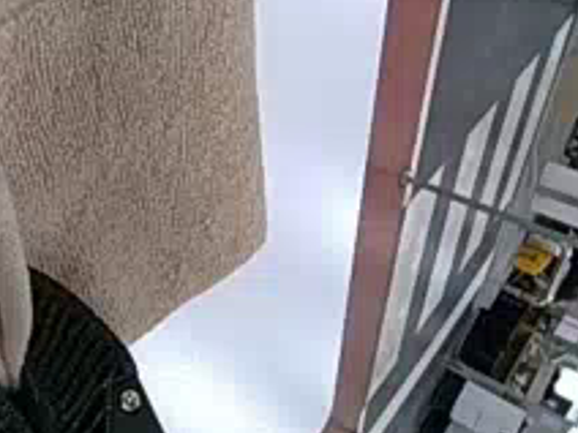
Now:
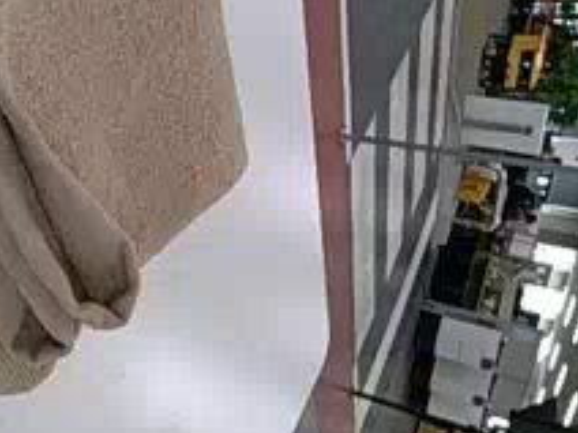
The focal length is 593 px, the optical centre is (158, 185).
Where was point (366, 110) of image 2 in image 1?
[437, 156]
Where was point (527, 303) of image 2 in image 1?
[561, 388]
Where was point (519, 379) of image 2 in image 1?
out of view
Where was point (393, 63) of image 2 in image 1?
[478, 113]
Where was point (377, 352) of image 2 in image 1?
[391, 400]
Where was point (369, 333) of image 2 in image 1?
[387, 378]
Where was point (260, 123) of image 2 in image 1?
[299, 182]
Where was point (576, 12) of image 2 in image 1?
out of view
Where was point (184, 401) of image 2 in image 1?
out of view
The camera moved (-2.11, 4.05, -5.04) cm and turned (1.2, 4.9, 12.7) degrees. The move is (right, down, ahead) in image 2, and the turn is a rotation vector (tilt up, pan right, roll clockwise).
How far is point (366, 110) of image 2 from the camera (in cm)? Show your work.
Match in image 1: (437, 156)
Lens distortion: small
With the camera's turn undone = (437, 156) rotated by (-1.2, -4.9, -12.7) degrees = (366, 116)
Disparity in y = 116 − 110 = 6 px, too small to triangulate
Estimated depth ≈ 394.1 cm
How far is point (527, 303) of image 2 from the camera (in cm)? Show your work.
Match in image 1: (561, 388)
Lens distortion: too large to triangulate
Estimated depth ≈ 795.1 cm
